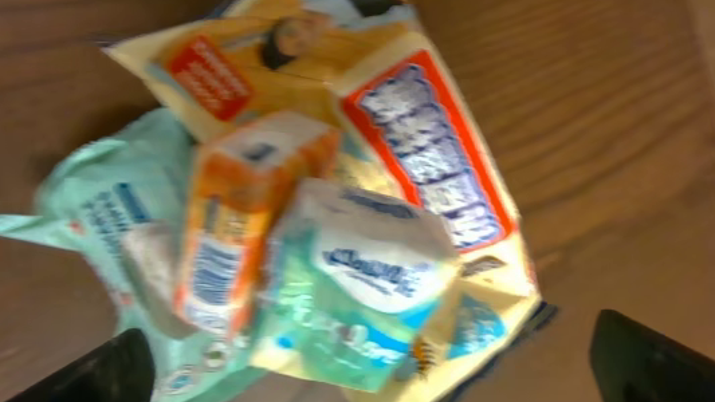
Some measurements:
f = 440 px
the spot at pixel column 675, row 153 → the spot at pixel column 600, row 221 length (m) = 0.077
the spot at pixel column 450, row 149 camera range (m) = 0.175
camera-to-spot at pixel column 503, row 137 distance (m) = 0.246
distant one of the spot at pixel column 600, row 221, the spot at pixel column 149, row 150 = spot at pixel column 600, row 221
larger camera distance the spot at pixel column 675, row 153 or the spot at pixel column 416, row 296 = spot at pixel column 675, row 153
